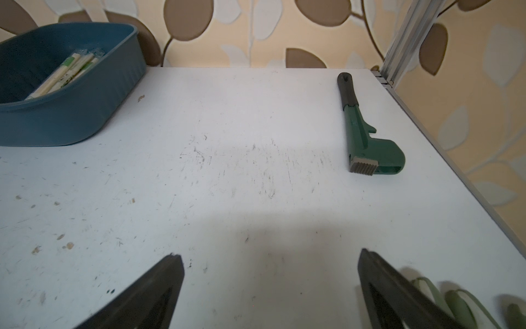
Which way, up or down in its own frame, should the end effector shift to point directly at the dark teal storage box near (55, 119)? Up.
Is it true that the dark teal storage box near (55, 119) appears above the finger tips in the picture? Yes.
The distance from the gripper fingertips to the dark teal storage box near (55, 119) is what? About 27.9 centimetres.
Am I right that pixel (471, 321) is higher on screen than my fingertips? No.
